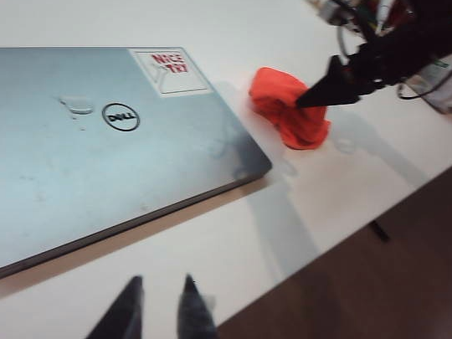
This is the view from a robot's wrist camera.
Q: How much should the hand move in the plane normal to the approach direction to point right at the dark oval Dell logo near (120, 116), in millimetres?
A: left 80; down 97
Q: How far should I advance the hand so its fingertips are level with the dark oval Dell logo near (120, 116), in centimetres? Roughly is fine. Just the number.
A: 30
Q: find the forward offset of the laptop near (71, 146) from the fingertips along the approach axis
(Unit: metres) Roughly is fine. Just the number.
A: 0.24
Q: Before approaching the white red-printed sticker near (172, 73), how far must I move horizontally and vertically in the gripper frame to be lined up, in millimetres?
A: left 33; down 88
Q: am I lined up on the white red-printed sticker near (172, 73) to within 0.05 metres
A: No.
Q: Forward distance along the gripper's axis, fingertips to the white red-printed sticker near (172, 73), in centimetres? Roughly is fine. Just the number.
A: 42
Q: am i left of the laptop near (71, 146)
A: No.
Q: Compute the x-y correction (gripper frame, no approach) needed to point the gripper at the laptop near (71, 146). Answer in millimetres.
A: left 113; down 98
